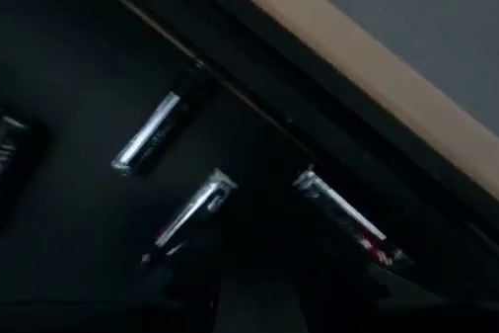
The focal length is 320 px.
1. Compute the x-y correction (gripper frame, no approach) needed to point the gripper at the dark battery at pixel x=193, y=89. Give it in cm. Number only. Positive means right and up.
(-2.0, 4.6)
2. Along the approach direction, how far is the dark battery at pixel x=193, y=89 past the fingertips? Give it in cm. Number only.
1.2
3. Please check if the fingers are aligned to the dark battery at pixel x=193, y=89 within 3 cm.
no
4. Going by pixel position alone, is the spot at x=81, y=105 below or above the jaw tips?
above
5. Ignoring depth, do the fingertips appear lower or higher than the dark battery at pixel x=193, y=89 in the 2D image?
lower
